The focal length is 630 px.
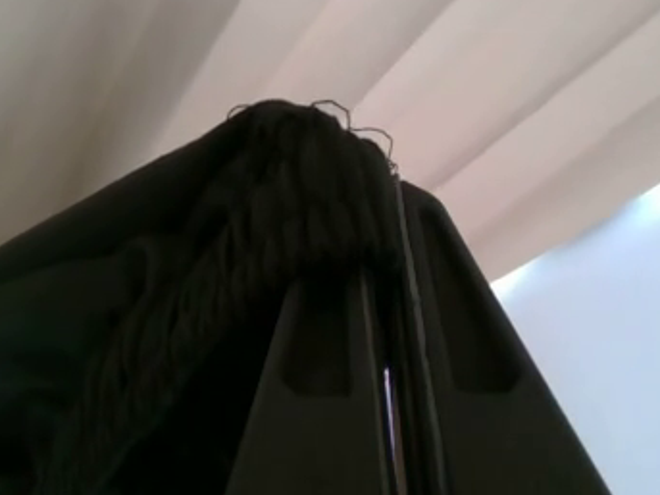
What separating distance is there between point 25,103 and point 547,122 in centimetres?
65.5

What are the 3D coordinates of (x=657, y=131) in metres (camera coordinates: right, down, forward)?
(0.408, -0.144, 0.783)

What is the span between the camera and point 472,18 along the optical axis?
670mm

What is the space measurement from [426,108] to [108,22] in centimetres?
38.6

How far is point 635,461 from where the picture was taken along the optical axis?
31.13 inches

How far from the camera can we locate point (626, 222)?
0.91 metres

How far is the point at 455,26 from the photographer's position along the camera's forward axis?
0.68 meters

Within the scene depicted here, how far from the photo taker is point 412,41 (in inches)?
27.55

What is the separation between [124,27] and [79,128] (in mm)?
200

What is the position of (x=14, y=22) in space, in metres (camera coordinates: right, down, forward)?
(-0.357, -0.255, 0.705)

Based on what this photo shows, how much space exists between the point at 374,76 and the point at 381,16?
83 millimetres

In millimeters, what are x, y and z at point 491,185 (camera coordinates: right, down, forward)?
(229, -87, 895)

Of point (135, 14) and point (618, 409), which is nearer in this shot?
point (135, 14)

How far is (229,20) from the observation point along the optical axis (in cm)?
67.8

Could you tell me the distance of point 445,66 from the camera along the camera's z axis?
726 mm

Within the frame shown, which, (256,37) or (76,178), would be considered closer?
(256,37)

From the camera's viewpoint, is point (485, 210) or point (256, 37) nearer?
point (256, 37)

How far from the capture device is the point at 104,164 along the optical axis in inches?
35.85

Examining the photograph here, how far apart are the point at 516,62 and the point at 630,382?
1.457 feet

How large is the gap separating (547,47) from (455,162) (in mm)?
210

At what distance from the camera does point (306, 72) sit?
74.2 centimetres
